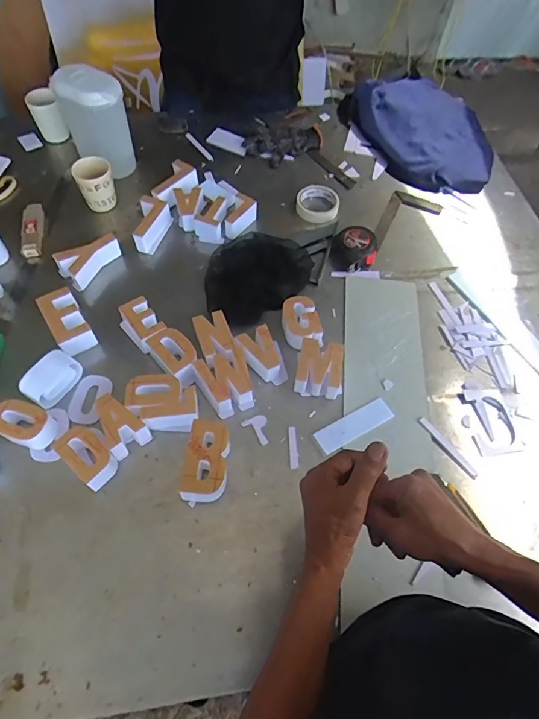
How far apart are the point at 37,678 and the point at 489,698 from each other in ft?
1.672

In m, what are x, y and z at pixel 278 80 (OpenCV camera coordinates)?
(0.021, -0.674, 1.067)

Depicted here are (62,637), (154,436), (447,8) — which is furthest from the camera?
(447,8)

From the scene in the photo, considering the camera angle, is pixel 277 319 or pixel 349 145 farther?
pixel 349 145

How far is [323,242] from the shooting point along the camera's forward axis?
90.1cm

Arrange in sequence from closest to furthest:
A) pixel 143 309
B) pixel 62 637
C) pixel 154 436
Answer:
pixel 62 637
pixel 154 436
pixel 143 309

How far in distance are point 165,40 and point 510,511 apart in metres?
1.187

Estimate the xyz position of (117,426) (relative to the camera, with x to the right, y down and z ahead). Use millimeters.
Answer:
(-222, 97, 646)

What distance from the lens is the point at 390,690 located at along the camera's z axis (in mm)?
320

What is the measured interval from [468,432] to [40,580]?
2.151 feet

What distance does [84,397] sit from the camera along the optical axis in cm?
71.4

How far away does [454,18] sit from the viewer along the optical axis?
6.588 ft

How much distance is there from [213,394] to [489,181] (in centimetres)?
84.0

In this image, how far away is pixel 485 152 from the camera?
1070mm

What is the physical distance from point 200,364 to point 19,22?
5.442 feet

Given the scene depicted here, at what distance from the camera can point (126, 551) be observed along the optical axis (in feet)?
1.938

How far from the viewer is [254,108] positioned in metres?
1.091

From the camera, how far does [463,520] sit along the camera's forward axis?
41.9 cm

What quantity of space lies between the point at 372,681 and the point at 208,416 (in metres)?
0.447

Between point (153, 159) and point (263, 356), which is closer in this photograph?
point (263, 356)

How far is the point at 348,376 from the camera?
0.737 metres

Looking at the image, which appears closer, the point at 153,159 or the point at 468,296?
the point at 468,296

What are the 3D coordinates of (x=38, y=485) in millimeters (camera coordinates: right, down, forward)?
(-332, 181, 636)
